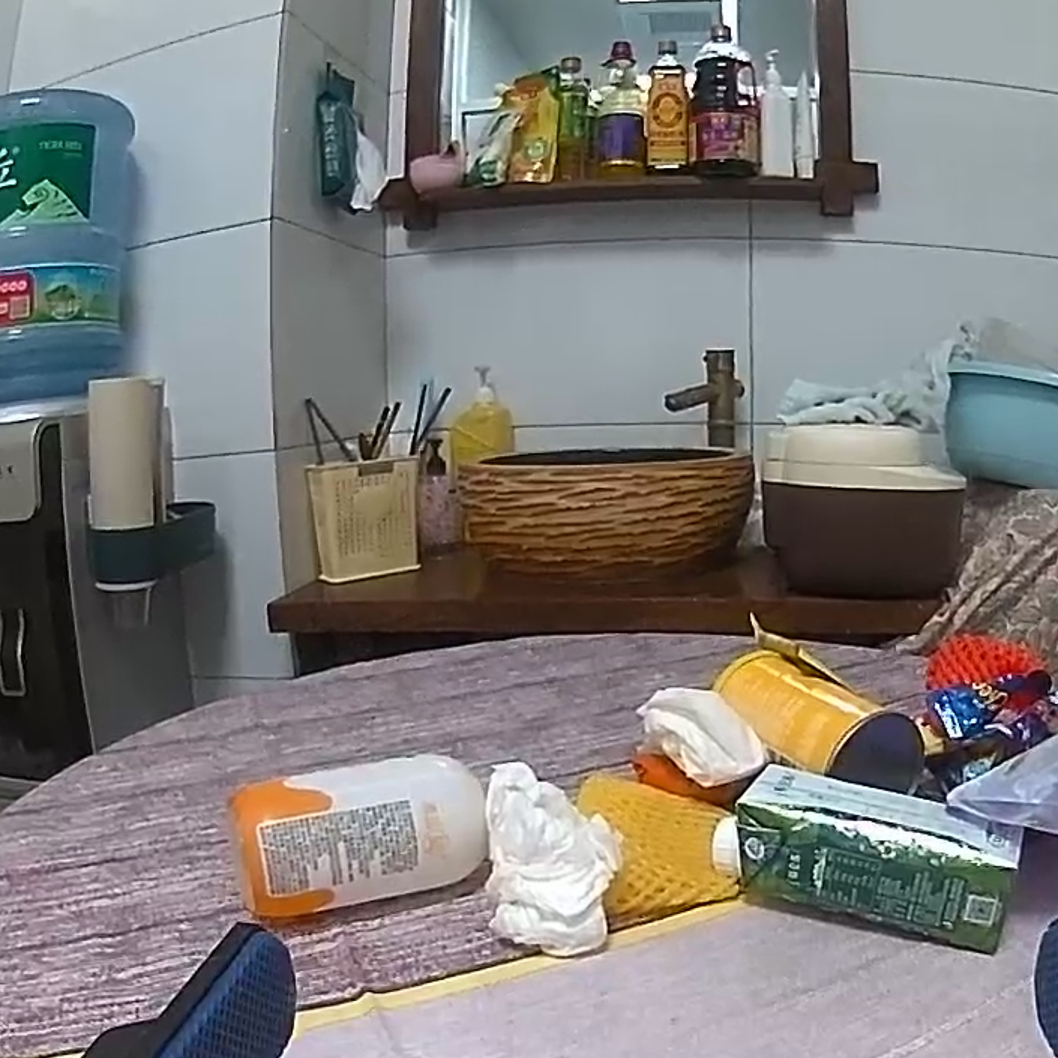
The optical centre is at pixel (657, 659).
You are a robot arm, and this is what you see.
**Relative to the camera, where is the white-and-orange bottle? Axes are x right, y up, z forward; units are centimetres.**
-13.2, -7.3, 37.5

